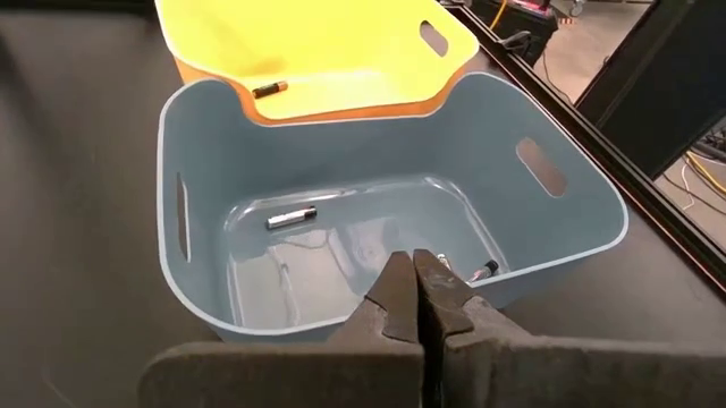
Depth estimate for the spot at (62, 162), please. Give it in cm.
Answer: 33.3 centimeters.
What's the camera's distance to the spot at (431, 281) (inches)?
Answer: 3.2 inches.
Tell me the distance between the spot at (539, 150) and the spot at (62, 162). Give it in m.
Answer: 0.424 meters.
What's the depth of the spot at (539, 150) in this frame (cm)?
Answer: 30.7 centimeters.
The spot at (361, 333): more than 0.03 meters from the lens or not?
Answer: Yes.
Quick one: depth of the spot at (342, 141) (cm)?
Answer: 32.1 centimeters.
